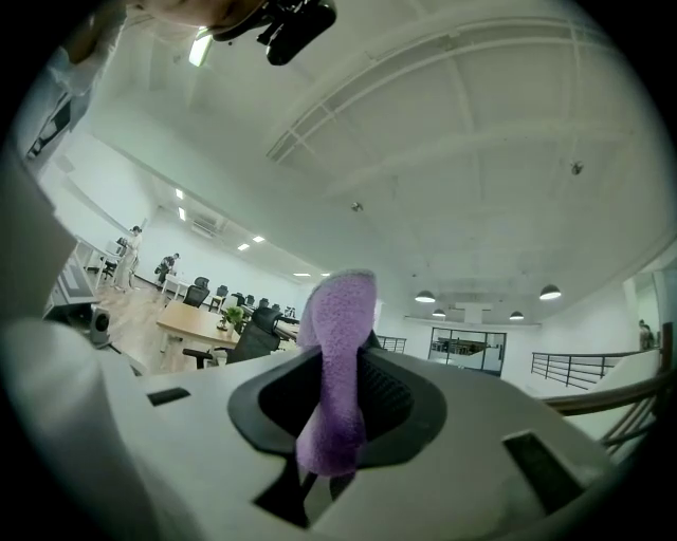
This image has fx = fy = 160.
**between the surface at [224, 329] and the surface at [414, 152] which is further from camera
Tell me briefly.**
Farther: the surface at [414, 152]

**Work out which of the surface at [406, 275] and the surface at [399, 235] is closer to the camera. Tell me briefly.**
Closer: the surface at [399, 235]

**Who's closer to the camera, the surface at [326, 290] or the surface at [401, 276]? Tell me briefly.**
I'd say the surface at [326, 290].

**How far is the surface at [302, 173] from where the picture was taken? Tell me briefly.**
Approximately 2.58 m.

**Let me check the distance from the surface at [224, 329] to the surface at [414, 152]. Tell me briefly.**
roughly 3.25 m

